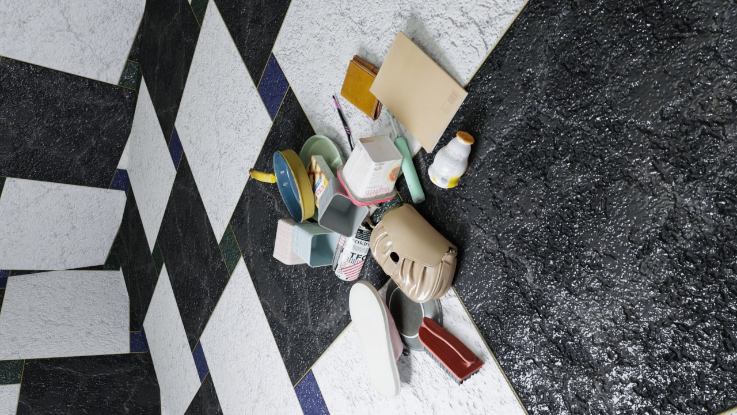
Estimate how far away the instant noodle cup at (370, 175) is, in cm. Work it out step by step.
Opposite edges: (369, 136), (369, 205)
True size ~ 14.7 cm
Apparent size = 205 - 136 = 69 px
Focal length ~ 530 px
Distance = focal length * true size / apparent size = 530 * 14.7 / 69 = 112.9 cm
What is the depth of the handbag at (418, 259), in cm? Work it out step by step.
Opposite edges: (379, 221), (450, 288)
True size ~ 20.0 cm
Apparent size = sqrt((450 - 379)**2 + (288 - 221)**2) = 98 px
Distance = focal length * true size / apparent size = 530 * 20.0 / 98 = 108.2 cm
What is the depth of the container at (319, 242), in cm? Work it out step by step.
Opposite edges: (293, 236), (340, 235)
True size ~ 12.3 cm
Apparent size = sqrt((340 - 293)**2 + (236 - 235)**2) = 47 px
Distance = focal length * true size / apparent size = 530 * 12.3 / 47 = 138.7 cm
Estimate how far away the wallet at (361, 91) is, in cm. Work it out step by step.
Opposite edges: (354, 55), (375, 119)
True size ~ 15.4 cm
Apparent size = sqrt((375 - 354)**2 + (119 - 55)**2) = 67 px
Distance = focal length * true size / apparent size = 530 * 15.4 / 67 = 121.8 cm
